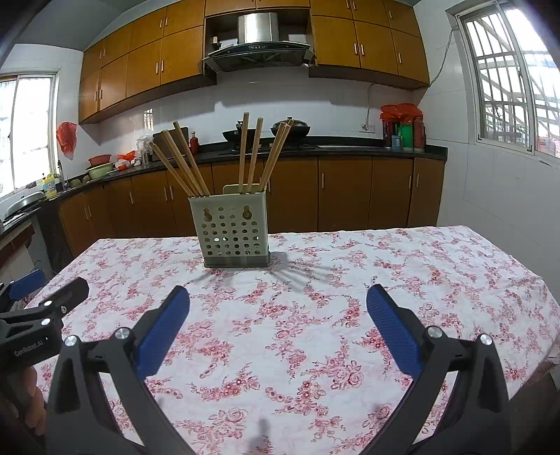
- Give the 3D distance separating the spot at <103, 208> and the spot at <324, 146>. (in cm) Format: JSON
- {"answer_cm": 212}
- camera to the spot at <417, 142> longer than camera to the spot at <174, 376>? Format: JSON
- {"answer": true}
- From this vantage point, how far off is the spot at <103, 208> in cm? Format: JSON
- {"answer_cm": 151}
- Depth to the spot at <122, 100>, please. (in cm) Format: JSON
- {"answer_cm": 137}
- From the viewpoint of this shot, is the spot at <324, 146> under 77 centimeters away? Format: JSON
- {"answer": false}
